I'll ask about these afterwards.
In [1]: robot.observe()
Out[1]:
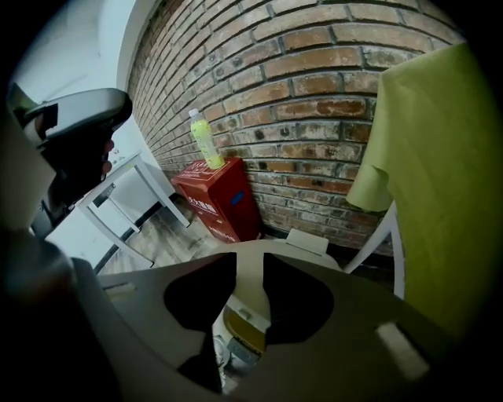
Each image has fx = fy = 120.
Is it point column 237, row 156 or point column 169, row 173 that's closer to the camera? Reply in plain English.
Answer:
Between point column 237, row 156 and point column 169, row 173, the lens is nearest to point column 237, row 156.
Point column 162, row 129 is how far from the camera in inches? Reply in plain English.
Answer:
The camera sees point column 162, row 129 at a depth of 26.6 inches.
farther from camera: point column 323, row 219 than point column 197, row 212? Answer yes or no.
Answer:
No.
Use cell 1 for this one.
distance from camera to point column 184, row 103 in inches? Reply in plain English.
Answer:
Relative to the camera, point column 184, row 103 sits at a depth of 16.7 inches.
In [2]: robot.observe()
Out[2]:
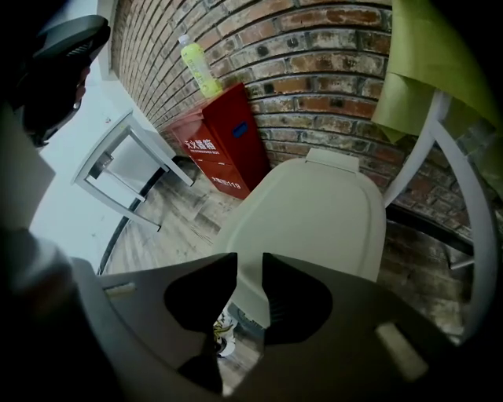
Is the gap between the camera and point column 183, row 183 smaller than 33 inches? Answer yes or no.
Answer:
No.
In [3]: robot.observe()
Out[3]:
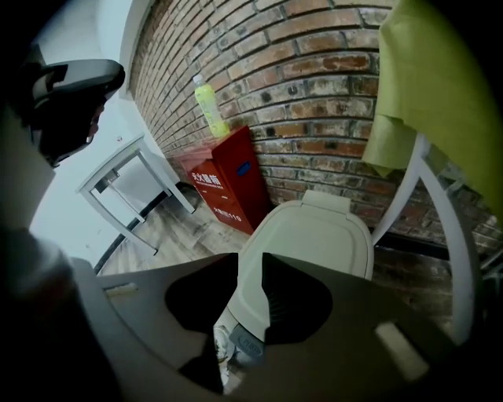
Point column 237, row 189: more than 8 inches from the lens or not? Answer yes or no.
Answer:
Yes.
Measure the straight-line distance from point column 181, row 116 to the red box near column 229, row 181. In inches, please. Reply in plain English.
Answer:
As the crow flies, point column 181, row 116 to the red box near column 229, row 181 is 23.0 inches.
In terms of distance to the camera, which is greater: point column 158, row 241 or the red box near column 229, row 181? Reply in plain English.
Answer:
Of point column 158, row 241 and the red box near column 229, row 181, the one with the larger depth is point column 158, row 241.
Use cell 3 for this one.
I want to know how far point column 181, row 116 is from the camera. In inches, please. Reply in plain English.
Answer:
Measured from the camera, point column 181, row 116 is 22.5 inches away.
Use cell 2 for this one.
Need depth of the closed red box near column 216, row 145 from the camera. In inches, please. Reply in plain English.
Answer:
The closed red box near column 216, row 145 is at a depth of 14.3 inches.
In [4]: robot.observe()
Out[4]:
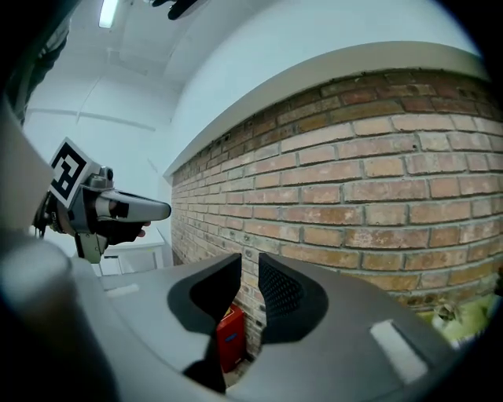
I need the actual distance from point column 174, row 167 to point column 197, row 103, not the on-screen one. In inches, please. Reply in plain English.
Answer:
Point column 174, row 167 and point column 197, row 103 sit about 26.4 inches from each other.
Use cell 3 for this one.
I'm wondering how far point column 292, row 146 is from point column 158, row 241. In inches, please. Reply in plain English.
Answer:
A straight line from point column 158, row 241 to point column 292, row 146 would be 49.0 inches long.
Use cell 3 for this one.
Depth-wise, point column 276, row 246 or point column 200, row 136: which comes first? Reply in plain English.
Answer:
Point column 276, row 246 and point column 200, row 136 differ in depth, and the closer of them is point column 276, row 246.
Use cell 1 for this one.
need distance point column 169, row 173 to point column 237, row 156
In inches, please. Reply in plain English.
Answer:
The segment joining point column 169, row 173 and point column 237, row 156 has a length of 44.4 inches.
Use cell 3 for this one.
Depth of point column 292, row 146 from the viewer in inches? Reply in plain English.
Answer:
Along the camera's viewing axis, point column 292, row 146 is 15.0 inches out.
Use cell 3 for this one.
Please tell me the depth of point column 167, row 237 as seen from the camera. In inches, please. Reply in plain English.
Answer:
The z-distance from the camera to point column 167, row 237 is 34.4 inches.
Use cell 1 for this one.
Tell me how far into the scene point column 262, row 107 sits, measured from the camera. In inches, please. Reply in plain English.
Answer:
The image puts point column 262, row 107 at a depth of 11.7 inches.
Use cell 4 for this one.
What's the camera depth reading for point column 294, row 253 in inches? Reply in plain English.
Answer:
From the lens, point column 294, row 253 is about 13.4 inches away.
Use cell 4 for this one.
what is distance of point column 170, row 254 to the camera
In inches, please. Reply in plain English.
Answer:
The depth of point column 170, row 254 is 52.8 inches.
